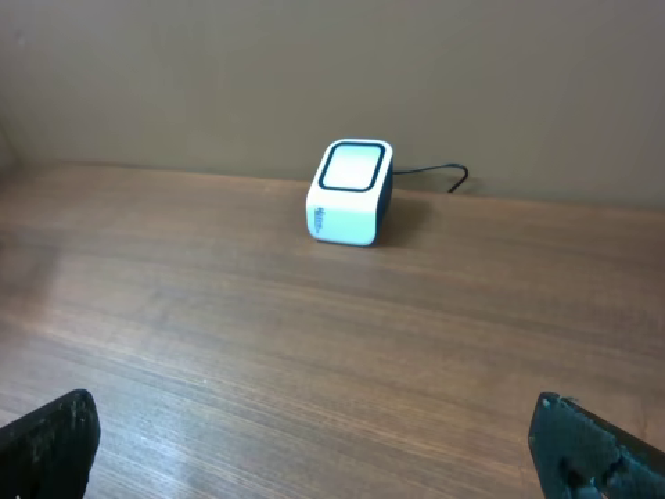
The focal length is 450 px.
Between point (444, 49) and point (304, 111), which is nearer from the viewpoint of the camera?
point (444, 49)

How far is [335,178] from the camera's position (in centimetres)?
55.2

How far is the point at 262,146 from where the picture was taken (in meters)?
0.71

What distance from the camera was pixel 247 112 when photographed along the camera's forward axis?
68.2 cm

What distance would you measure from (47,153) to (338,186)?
71.6cm

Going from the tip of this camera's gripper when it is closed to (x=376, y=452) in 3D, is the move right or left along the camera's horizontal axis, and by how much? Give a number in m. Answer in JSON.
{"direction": "right", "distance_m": 0.037}

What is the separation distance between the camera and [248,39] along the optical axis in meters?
0.61

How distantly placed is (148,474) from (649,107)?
1.987ft

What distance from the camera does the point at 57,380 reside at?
0.43m

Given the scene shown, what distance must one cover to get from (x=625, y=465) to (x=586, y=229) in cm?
52.5

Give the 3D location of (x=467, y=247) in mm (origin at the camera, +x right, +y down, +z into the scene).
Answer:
(156, -2, 526)

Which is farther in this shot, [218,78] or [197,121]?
[197,121]

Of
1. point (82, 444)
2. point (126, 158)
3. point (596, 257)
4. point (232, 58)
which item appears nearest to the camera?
point (82, 444)

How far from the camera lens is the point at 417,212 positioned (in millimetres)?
597

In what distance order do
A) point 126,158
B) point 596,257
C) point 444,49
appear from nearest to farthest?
point 596,257
point 444,49
point 126,158

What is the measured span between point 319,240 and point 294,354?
7.19 inches

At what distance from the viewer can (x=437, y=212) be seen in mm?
592

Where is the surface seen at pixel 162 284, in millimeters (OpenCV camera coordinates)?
(-205, 43, 534)

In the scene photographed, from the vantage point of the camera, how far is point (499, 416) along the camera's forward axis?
353 millimetres

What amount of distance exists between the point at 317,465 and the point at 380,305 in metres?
0.18

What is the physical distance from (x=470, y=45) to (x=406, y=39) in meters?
0.07

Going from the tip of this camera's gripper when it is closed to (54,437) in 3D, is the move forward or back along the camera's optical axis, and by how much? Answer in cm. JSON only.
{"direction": "back", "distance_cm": 1.7}

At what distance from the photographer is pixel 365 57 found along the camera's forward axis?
57.0 centimetres

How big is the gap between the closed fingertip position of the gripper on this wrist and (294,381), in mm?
318

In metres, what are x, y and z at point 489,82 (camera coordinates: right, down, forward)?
(0.186, -0.198, 0.537)

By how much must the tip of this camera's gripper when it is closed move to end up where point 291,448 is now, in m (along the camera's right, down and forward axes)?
(-0.028, 0.121, 0.255)

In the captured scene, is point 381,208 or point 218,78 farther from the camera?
point 218,78
